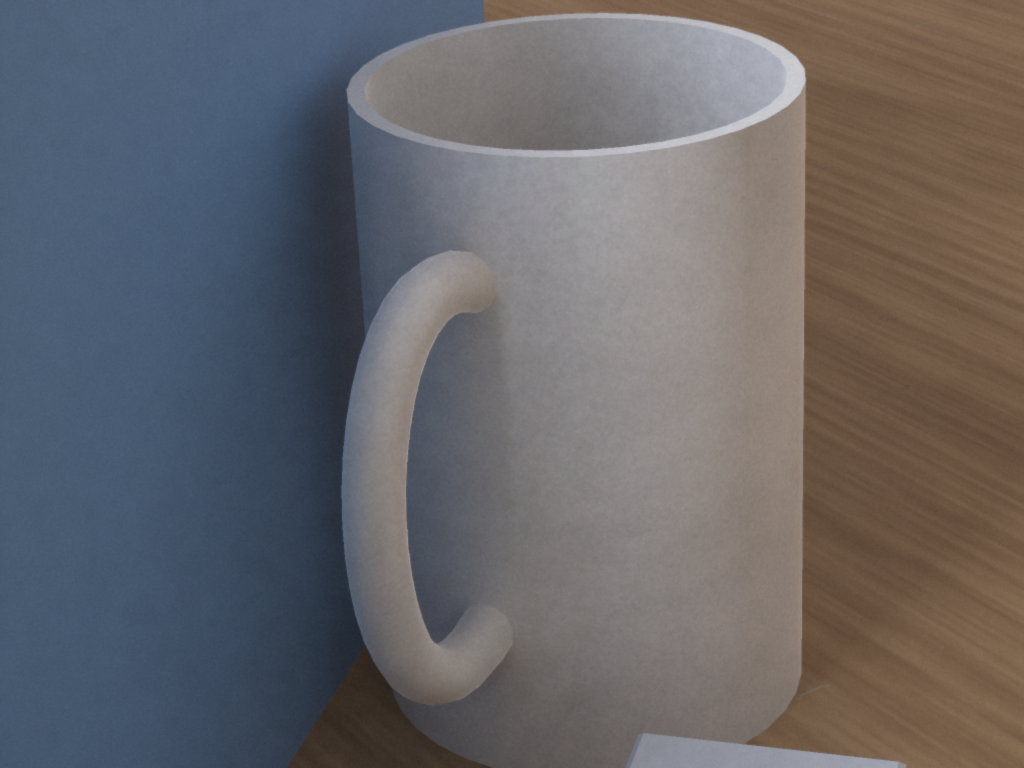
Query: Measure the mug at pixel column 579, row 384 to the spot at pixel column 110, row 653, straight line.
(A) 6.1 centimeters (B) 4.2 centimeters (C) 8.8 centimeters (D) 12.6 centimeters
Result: C
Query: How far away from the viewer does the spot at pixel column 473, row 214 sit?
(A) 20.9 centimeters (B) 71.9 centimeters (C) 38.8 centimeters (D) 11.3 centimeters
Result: C
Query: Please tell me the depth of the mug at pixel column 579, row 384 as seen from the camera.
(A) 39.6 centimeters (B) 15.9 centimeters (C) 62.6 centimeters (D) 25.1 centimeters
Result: A
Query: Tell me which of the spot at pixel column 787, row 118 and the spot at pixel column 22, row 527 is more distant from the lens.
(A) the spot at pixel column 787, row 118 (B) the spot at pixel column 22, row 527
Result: A
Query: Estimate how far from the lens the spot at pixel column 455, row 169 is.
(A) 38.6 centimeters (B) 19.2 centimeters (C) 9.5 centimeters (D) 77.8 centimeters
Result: A
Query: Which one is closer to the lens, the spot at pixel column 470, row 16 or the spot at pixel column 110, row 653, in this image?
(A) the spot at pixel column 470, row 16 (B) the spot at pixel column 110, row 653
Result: B
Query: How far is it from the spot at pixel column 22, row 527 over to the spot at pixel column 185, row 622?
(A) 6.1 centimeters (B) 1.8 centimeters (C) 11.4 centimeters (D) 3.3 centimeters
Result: A
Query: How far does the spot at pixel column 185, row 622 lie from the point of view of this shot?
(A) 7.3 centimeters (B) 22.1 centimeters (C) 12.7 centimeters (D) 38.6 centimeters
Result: D
